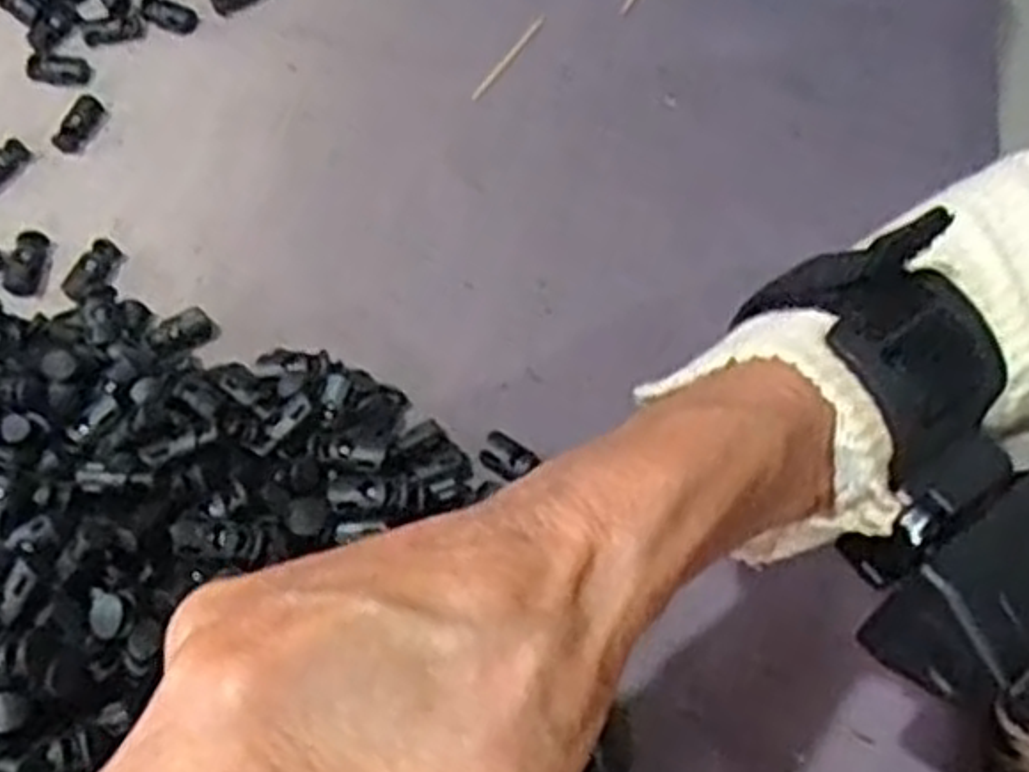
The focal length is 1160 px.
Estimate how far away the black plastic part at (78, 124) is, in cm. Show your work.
Edge pixels: (97, 98), (61, 152)
True size ≈ 2.9 cm
Size in pixels = √((97 - 61)² + (152 - 98)²) = 65 px
Distance = focal length × true size / size in pixels = 1160 × 2.9 / 65 = 51.8 cm
